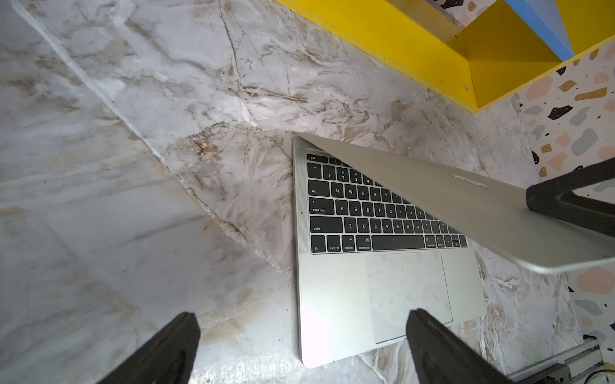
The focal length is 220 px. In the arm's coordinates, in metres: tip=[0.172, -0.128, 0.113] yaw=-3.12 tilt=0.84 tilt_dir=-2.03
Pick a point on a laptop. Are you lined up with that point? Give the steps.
Laptop: pixel (389, 212)
Going straight down, the gripper lands at: (248, 292)
Gap right in the image ≈ 0.174 m
Gap up in the image ≈ 0.079 m
Image right, in the arm's axes = (cos(yaw), sin(yaw)) = (cos(-3.12), sin(-3.12)) = (-1.000, -0.022)
Image up, in the arm's axes = (-sin(yaw), cos(yaw)) = (0.022, -1.000)
Move = gap right × image right + gap up × image up = 0.174 × (-1.000, -0.022) + 0.079 × (0.022, -1.000) = (-0.172, -0.083) m
Target = tip + move = (0.172, -0.128) + (-0.172, -0.083) = (0.000, -0.211) m
Length of the move = √((-0.172)² + (-0.083)²) = 0.191 m
Lined up (within 0.02 m)? 0.191 ≥ 0.02, so no
